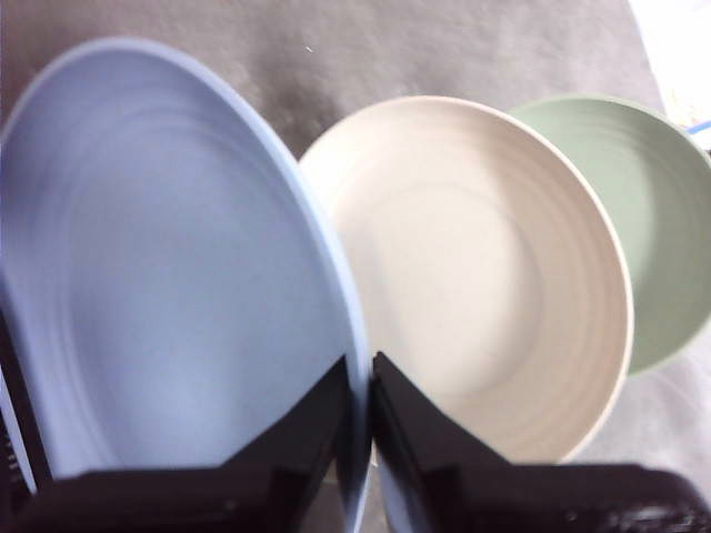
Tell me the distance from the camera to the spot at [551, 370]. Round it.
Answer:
24 cm.
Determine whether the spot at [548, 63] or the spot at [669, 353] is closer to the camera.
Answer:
The spot at [669, 353].
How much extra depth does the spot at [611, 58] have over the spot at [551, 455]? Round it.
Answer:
47 cm.
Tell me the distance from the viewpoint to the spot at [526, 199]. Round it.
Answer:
24 cm.
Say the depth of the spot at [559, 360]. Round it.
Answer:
24 cm.
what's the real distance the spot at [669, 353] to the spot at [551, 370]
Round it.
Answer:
12 cm.
